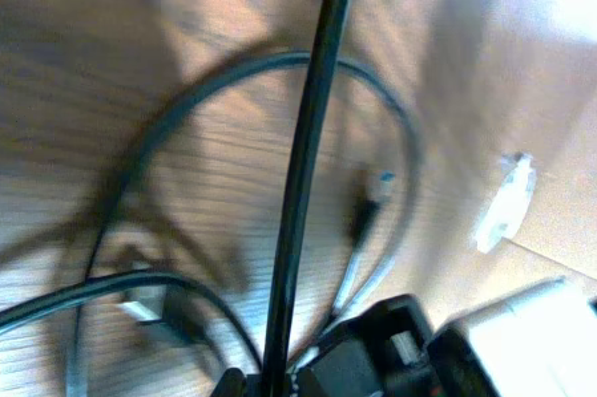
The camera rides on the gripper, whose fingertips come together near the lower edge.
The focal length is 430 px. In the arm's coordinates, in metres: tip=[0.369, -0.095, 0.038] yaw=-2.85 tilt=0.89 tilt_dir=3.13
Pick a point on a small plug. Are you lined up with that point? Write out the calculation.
Small plug: pixel (375, 186)
Going straight down, the gripper lands at: (266, 392)
Gap right in the image ≈ 0.140 m
Gap up in the image ≈ -0.032 m (as if seen from straight overhead; perspective puts the point's pixel above the landing spot)
Image right, in the arm's axes = (cos(yaw), sin(yaw)) = (cos(-2.85), sin(-2.85)) = (-0.958, -0.287)
Image up, in the arm's axes = (-sin(yaw), cos(yaw)) = (0.287, -0.958)
Move = gap right × image right + gap up × image up = 0.140 × (-0.958, -0.287) + (-0.032) × (0.287, -0.958) = (-0.143, -0.010) m
Goal = tip + move = (0.369, -0.095) + (-0.143, -0.010) = (0.226, -0.105) m
Distance to move = √((-0.143)² + (-0.010)²) = 0.143 m
Lined up (within 0.02 m)? 0.143 ≥ 0.02, so no
